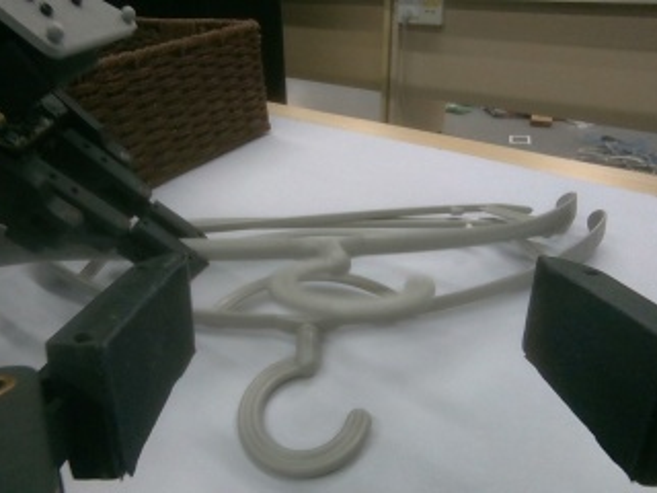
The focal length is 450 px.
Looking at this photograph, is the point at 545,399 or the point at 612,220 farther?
the point at 612,220

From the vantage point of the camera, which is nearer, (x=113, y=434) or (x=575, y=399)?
(x=113, y=434)

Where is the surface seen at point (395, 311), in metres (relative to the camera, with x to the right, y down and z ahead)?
(0.039, 0.038, 0.262)

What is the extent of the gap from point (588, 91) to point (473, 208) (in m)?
1.427

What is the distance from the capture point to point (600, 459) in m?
0.192

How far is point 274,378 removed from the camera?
8.93 inches

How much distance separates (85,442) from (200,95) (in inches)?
16.55

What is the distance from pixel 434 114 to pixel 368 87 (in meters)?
0.286

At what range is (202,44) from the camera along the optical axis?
426mm

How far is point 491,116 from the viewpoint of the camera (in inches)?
93.52

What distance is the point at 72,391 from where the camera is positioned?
66 mm

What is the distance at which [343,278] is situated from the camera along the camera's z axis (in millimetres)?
288

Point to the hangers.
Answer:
(345, 247)

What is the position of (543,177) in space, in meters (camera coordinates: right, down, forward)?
(0.197, -0.063, 0.414)

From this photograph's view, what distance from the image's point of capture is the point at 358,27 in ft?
5.601

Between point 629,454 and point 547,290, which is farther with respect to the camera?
point 547,290

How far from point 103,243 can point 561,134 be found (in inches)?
91.78

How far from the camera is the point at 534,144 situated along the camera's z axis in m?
2.068
